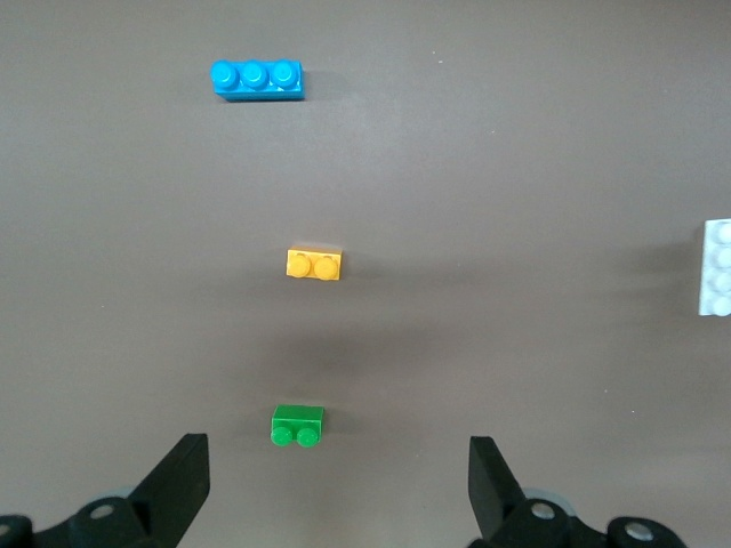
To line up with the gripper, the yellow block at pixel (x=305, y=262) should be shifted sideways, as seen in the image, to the right.
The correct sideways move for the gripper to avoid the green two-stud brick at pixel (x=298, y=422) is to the right.
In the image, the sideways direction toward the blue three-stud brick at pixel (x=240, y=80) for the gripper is left.
